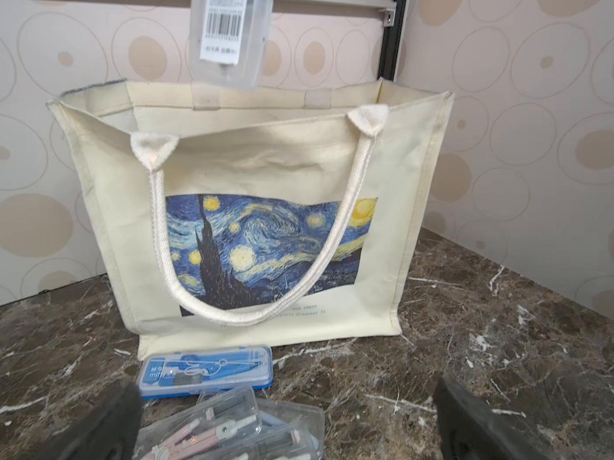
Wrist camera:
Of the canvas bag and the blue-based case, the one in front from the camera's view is the canvas bag.
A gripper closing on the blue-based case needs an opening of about 4.7 centimetres.
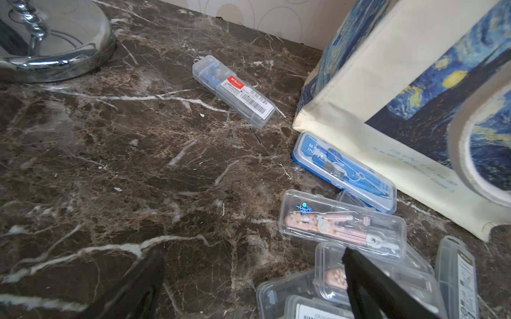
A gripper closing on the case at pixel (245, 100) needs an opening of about 4.0 centimetres.
